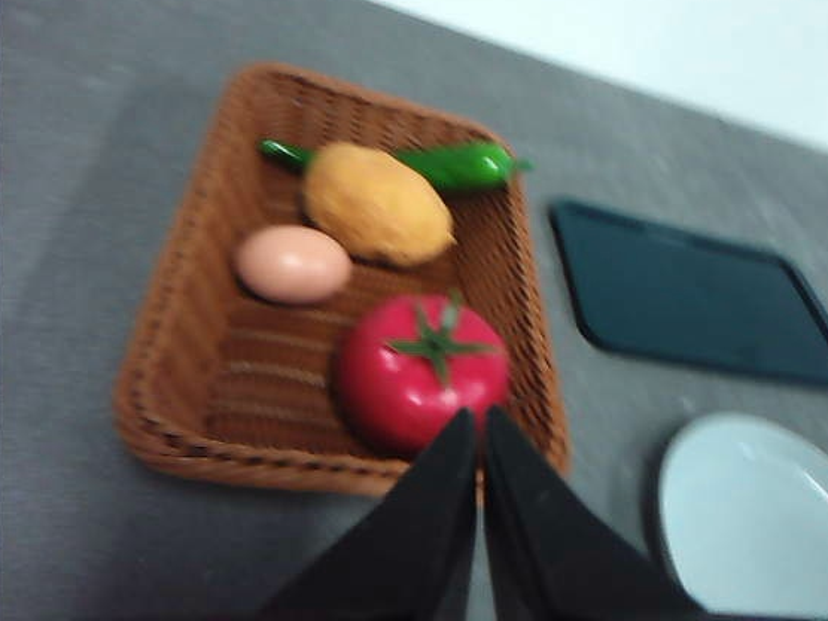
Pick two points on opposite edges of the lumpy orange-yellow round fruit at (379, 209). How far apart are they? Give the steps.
Actual size ≈ 9.4 cm
Edges: (310, 166), (444, 250)
Size in pixels = √((444 − 310)² + (250 − 166)²) = 158 px
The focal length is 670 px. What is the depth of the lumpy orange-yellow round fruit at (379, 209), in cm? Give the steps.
Distance from the camera = focal length × actual size / size in pixels = 670 × 9.4 / 158 = 39.9 cm
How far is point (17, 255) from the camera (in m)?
0.348
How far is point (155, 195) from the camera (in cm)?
41.2
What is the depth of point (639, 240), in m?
0.589
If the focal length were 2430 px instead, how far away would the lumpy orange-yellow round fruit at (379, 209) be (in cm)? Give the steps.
Distance from the camera = focal length × actual size / size in pixels = 2430 × 9.4 / 158 = 144.6 cm
